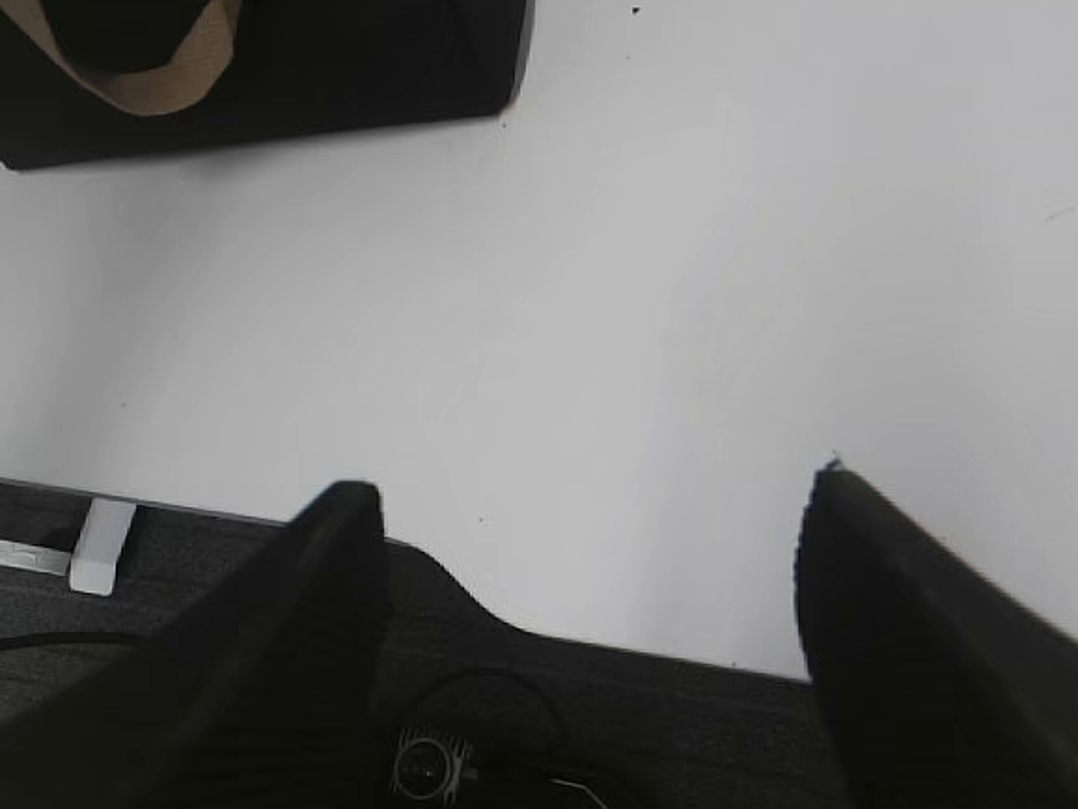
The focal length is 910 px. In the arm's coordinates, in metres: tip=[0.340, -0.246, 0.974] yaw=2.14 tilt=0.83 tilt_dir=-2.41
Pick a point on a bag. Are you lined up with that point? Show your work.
Bag: pixel (336, 40)
Where the gripper would land if lowered straight down: (693, 660)
Gap right in the picture ≈ -0.121 m
Gap up in the picture ≈ 0.227 m
Picture right, in the arm's axes = (cos(yaw), sin(yaw)) = (cos(2.14), sin(2.14)) = (-0.539, 0.842)
Picture up, in the arm's axes = (-sin(yaw), cos(yaw)) = (-0.842, -0.539)
Move = gap right · picture right + gap up · picture up = -0.121 · (-0.539, 0.842) + 0.227 · (-0.842, -0.539) = (-0.126, -0.224) m
New position = tip + move = (0.340, -0.246) + (-0.126, -0.224) = (0.214, -0.470) m
Distance to move = √((-0.126)² + (-0.224)²) = 0.257 m
Lined up (within 0.02 m)? 0.257 ≥ 0.02, so no
